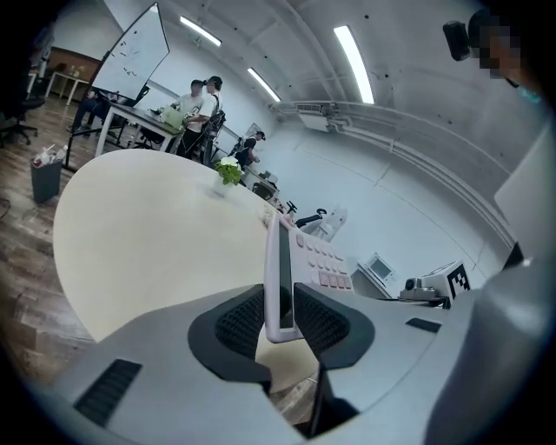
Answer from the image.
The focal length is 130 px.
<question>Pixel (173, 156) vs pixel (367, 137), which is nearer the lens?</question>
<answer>pixel (173, 156)</answer>
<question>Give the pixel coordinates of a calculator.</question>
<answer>(283, 282)</answer>
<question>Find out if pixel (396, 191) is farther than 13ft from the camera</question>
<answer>No</answer>
